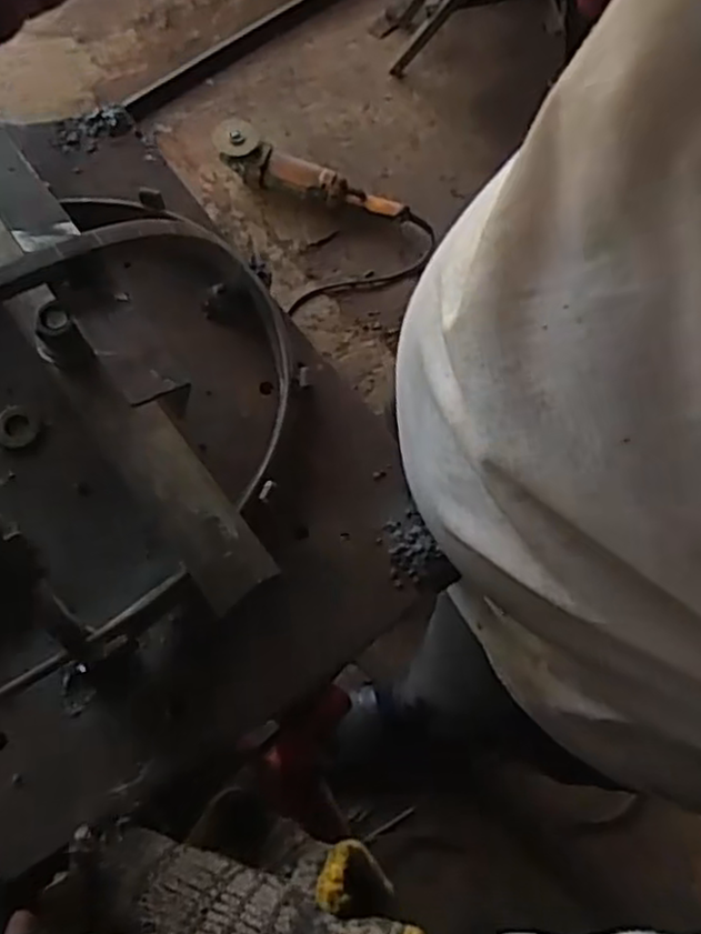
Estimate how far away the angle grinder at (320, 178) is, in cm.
143.3
